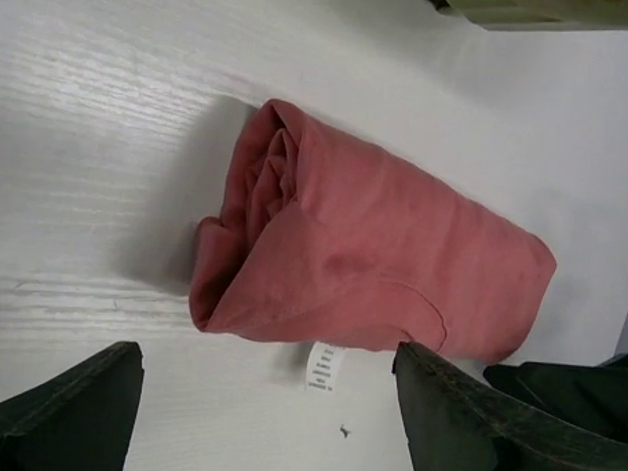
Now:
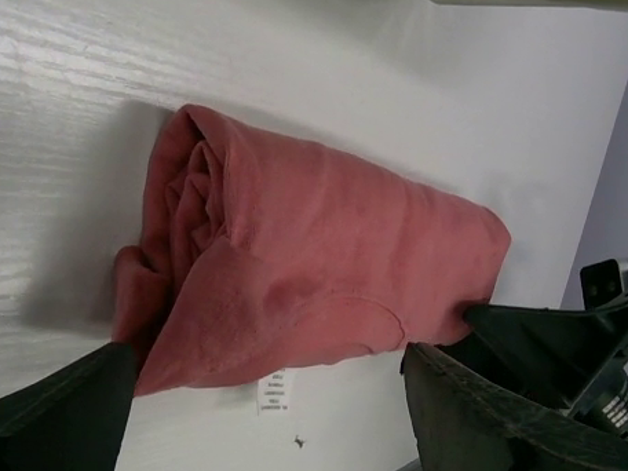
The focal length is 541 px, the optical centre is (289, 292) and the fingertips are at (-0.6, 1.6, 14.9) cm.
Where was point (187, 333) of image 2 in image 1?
[256, 280]
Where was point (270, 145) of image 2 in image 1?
[338, 137]
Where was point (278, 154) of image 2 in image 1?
[345, 146]
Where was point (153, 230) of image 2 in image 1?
[232, 206]
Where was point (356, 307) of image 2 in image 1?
[402, 294]
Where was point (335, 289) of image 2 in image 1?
[384, 273]
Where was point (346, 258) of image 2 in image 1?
[396, 246]
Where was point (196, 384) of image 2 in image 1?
[258, 333]
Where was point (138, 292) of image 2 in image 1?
[217, 247]
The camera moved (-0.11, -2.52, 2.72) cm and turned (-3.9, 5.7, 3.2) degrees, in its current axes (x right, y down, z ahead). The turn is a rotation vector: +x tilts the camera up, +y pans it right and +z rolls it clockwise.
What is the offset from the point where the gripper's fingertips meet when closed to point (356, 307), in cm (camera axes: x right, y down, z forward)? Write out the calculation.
Same point in image 1: (402, 294)
Lens distortion: small
With the camera's turn undone = (402, 294) rotated by (3.9, -5.7, -3.2) degrees = (346, 253)
Parallax in y = 253 − 307 = -54 px
Pixels from centre = 253 − 292 = -39 px
Depth = (focal length × move down − pixels from centre × move ahead) / parallax = (541 × (-2.52) − (-39) × 2.72) / (-54) = (-1363.32 − (-106.08)) / (-54) = -1257.24 / (-54) = 23.3 cm
Right of the camera = (x − centre x) × depth / focal length = (356 − 289) × 23.3 / 541 = 2.9 cm
Down from the camera = (y − centre y) × depth / focal length = (307 − 292) × 23.3 / 541 = 0.6 cm
From the fingertips = (right, down, depth) − fingertips = (2.9, 0.6, 23.3) − (-0.6, 1.6, 14.9) = (3.5, -1.0, 8.4) cm
Would the fingertips close on that exact spot? no
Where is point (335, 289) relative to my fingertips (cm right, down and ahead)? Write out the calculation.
Same point in image 1: (384, 273)
Lens distortion: small
With the camera's turn undone = (384, 273) rotated by (3.9, -5.7, -3.2) degrees = (327, 233)
Parallax in y = 233 − 289 = -56 px
Pixels from centre = 233 − 292 = -59 px
Depth = (focal length × move down − pixels from centre × move ahead) / parallax = (541 × (-2.52) − (-59) × 2.72) / (-56) = (-1363.32 − (-160.48)) / (-56) = -1202.84 / (-56) = 21.5 cm
Right of the camera = (x − centre x) × depth / focal length = (335 − 289) × 21.5 / 541 = 1.8 cm
Down from the camera = (y − centre y) × depth / focal length = (289 − 292) × 21.5 / 541 = -0.1 cm
From the fingertips = (right, down, depth) − fingertips = (1.8, -0.1, 21.5) − (-0.6, 1.6, 14.9) = (2.4, -1.7, 6.6) cm
Would the fingertips close on that exact spot? no
